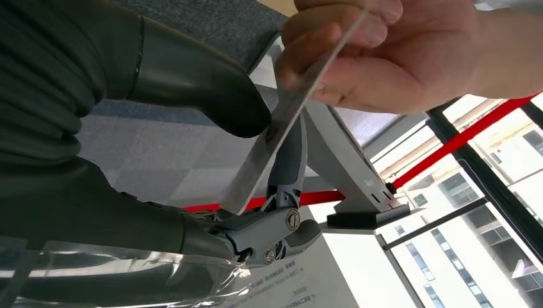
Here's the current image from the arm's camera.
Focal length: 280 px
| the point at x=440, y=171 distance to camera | 3.2 meters |
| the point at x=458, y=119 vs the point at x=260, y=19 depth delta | 1.8 meters |
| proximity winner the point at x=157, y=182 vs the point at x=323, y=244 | the point at x=157, y=182 |
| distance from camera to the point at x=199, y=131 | 1.8 meters |
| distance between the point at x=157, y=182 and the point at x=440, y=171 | 3.1 meters |
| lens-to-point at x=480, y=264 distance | 2.9 meters |
